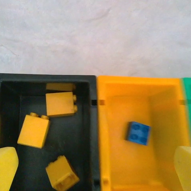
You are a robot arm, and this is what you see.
How far forward is the yellow bin at (140, 81), measured from the fingertips along where the gripper points?
Answer:
12.4 cm from the fingertips.
Does reaching the yellow bin at (140, 81) mean moving the hand left or right?
Answer:
I'm going with right.
